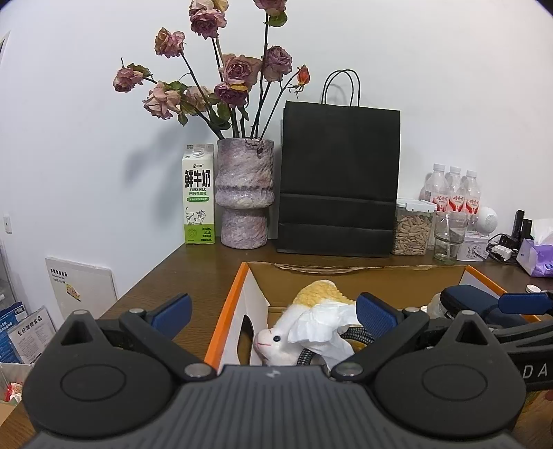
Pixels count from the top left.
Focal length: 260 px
Which is closer to the camera if you compare the spot at (453, 216) and the spot at (168, 240)?
the spot at (453, 216)
distance from camera to the spot at (189, 131) in mm?
about 623 mm
Determine whether the spot at (328, 298) is positioned farther from the camera than the spot at (378, 82). (Y/N)
N
Work out how far the spot at (110, 283) is from the camera's viewpoint. Use mm.
about 768 mm
Measure the straight-line distance from the spot at (189, 131) to the spot at (378, 82). Use mm.
about 514 mm
If you stretched a string from the spot at (453, 216) straight to the spot at (168, 240), how long would it be in mm?
about 784 mm
